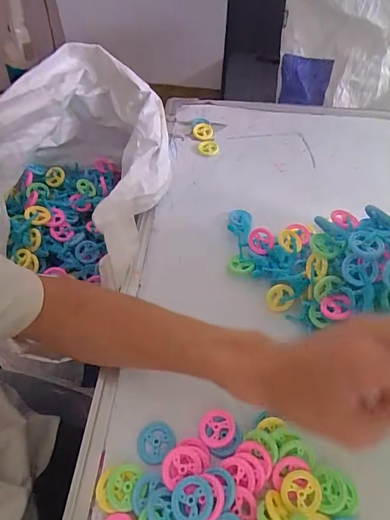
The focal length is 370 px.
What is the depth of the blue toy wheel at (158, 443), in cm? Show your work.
Endpoints: (156, 421), (156, 465)
True size ≈ 3.6 cm
Size in the image = 465 - 421 = 44 px
Distance from the camera = focal length * true size / size in the image = 370 * 3.6 / 44 = 30.3 cm
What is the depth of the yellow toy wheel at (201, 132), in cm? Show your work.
Endpoints: (192, 131), (213, 131)
True size ≈ 3.4 cm
Size in the image = 213 - 192 = 21 px
Distance from the camera = focal length * true size / size in the image = 370 * 3.4 / 21 = 59.9 cm
